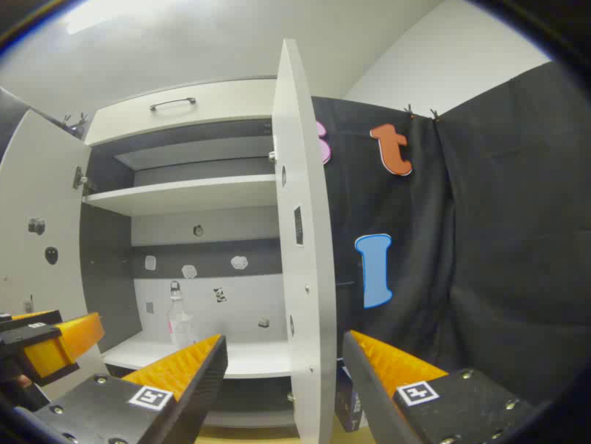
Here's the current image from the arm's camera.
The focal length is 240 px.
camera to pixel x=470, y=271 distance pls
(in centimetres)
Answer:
78.2
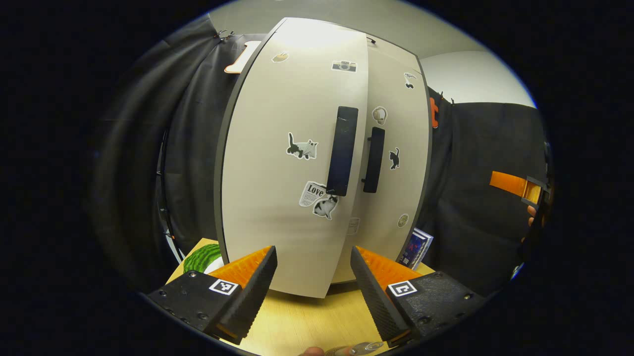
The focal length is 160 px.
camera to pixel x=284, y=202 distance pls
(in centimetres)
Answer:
25.4
